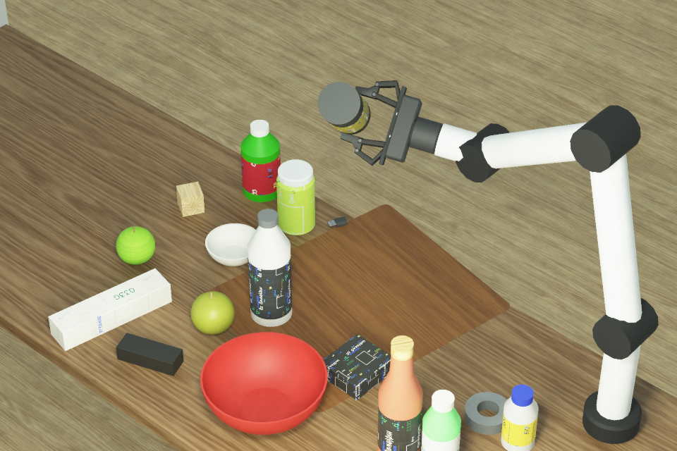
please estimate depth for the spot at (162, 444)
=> I'd say 3.58 m.
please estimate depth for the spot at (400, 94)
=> I'd say 2.45 m.
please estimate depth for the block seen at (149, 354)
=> I'd say 2.50 m.
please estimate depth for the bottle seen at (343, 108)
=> I'd say 2.36 m.
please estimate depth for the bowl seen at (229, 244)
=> I'd say 2.71 m.
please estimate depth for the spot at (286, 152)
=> I'd say 4.33 m.
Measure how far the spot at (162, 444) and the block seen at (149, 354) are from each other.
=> roughly 1.12 m
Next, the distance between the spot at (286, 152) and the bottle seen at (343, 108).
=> Just about 1.98 m.
